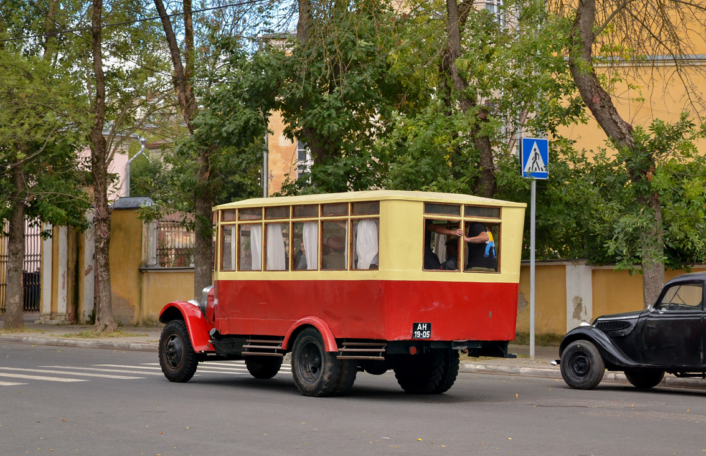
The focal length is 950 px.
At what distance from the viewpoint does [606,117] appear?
640 inches

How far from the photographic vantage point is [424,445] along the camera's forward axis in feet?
27.1

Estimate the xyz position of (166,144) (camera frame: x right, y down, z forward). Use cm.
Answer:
(-469, -209, 2390)

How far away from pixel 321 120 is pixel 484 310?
699 cm

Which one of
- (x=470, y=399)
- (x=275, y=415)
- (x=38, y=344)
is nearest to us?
(x=275, y=415)

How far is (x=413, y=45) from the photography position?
17.8 metres

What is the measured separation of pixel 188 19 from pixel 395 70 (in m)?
7.59

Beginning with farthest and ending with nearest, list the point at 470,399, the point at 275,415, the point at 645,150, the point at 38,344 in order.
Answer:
the point at 38,344 > the point at 645,150 > the point at 470,399 > the point at 275,415

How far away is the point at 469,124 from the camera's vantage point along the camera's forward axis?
16752 mm

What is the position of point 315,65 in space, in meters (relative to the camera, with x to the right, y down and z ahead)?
(-0.73, -3.14, 18.27)

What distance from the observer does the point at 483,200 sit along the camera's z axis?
12.4 meters

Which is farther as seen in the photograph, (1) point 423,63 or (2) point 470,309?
(1) point 423,63

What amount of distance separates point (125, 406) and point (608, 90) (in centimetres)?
1119

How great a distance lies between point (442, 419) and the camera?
395 inches

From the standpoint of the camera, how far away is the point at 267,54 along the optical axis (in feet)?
61.1

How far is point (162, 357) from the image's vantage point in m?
14.3

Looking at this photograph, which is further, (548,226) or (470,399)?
(548,226)

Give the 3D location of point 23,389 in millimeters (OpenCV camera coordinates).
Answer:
(-4431, 2172, 12773)

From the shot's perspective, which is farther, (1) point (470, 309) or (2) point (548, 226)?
(2) point (548, 226)

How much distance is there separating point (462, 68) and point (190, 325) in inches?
270

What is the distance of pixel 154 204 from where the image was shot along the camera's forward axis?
26745 mm

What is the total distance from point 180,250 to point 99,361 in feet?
32.1

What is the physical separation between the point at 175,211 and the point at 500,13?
10780 millimetres
